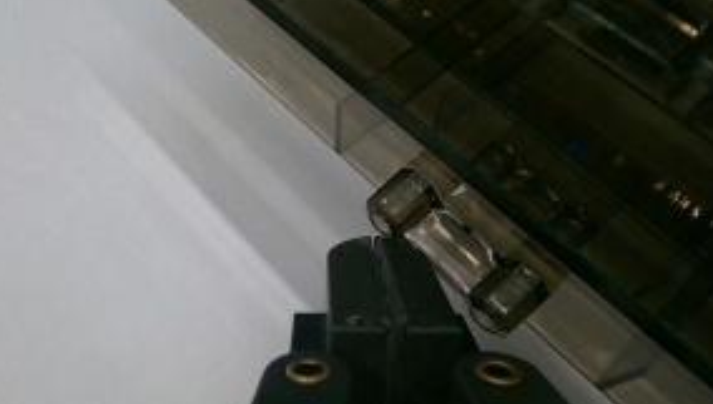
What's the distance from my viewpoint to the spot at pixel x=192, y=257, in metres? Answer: It's 0.152 metres away.
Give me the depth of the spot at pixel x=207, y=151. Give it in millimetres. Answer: I'd say 168 millimetres.
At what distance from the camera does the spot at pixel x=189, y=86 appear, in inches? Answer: Roughly 7.1 inches.
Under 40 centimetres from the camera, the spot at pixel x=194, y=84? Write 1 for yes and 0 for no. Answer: 1
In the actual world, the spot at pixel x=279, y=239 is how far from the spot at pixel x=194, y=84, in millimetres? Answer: Roughly 65 millimetres.
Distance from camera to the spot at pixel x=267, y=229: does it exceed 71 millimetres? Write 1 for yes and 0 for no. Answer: 1
